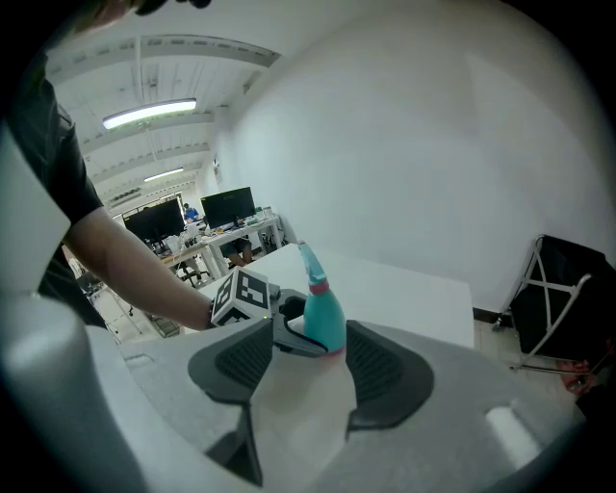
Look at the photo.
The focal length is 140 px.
Q: Order the spot at (359, 213) and the spot at (235, 186) by distance to the camera: which is closest?
A: spot at (359, 213)
Q: Pick the nearer of the spot at (192, 158) and the spot at (216, 220).
A: spot at (216, 220)
Q: What distance separates the spot at (178, 247) from the camera? Answer in metres. Number only.
A: 1.16
